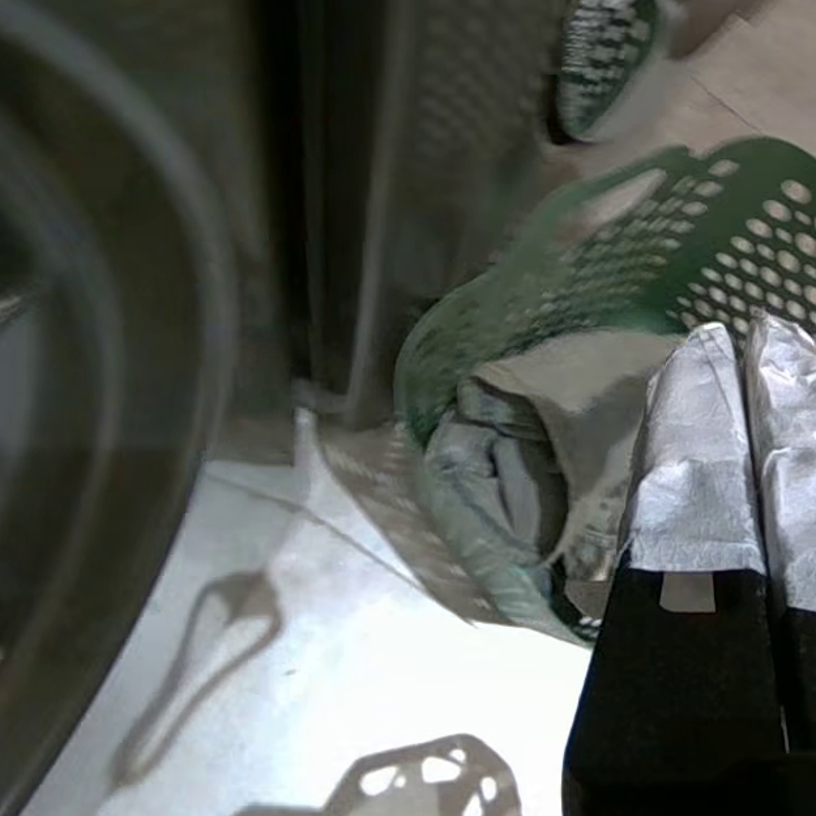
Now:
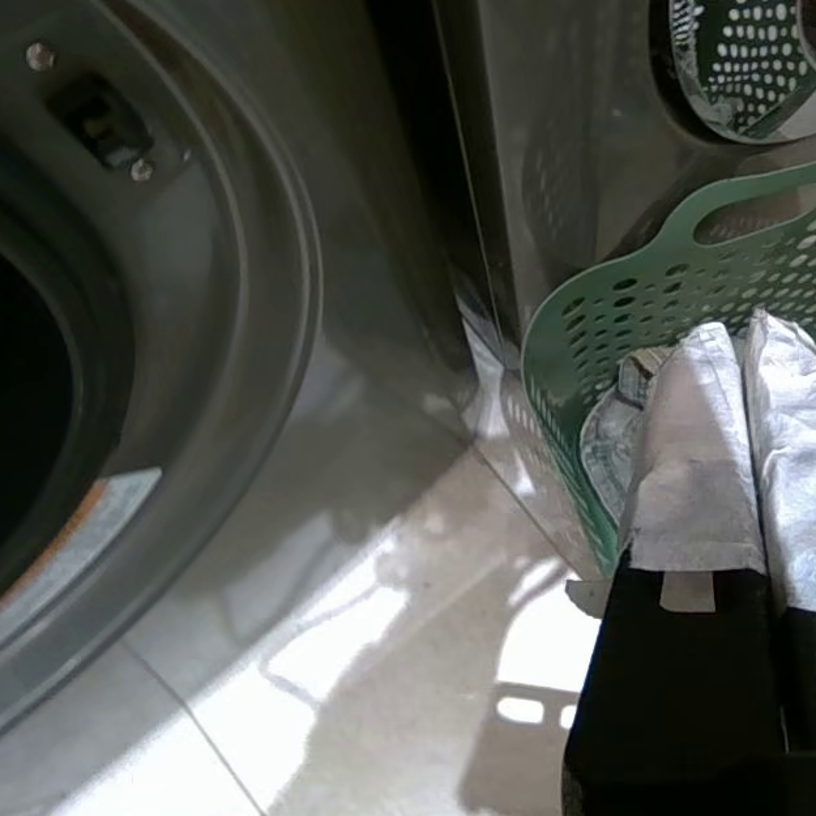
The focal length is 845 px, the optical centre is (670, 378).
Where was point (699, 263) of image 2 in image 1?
[543, 265]
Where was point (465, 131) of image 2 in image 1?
[337, 176]
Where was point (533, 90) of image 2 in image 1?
[427, 123]
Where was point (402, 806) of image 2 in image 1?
out of view
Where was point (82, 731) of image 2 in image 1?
out of view
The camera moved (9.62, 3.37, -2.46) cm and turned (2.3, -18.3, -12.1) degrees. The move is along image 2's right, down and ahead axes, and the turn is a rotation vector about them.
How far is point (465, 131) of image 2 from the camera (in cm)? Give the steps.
Same point in image 1: (337, 176)
Lens distortion: small
With the camera's turn undone = (337, 176) rotated by (-2.3, 18.3, 12.1) degrees = (664, 189)
Shift in x = 664 − 465 = 199 px
Pixels from centre = 664 − 670 = -6 px
Depth = (focal length × move right − pixels from centre × move ahead) ÷ shift = (845 × 9.62 − (-6) × (-2.46)) ÷ 199 = (8128.9 − 14.76) ÷ 199 = 8114.14 ÷ 199 = 40.8 cm
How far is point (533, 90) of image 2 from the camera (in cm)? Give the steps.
Same point in image 1: (427, 123)
Lens distortion: small
With the camera's turn undone = (427, 123) rotated by (-2.3, 18.3, 12.1) degrees = (755, 151)
Shift in x = 755 − 533 = 222 px
Pixels from centre = 755 − 670 = 85 px
Depth = (focal length × move right − pixels from centre × move ahead) ÷ shift = (845 × 9.62 − 85 × (-2.46)) ÷ 222 = (8128.9 − (-209.1)) ÷ 222 = 8338 ÷ 222 = 37.6 cm
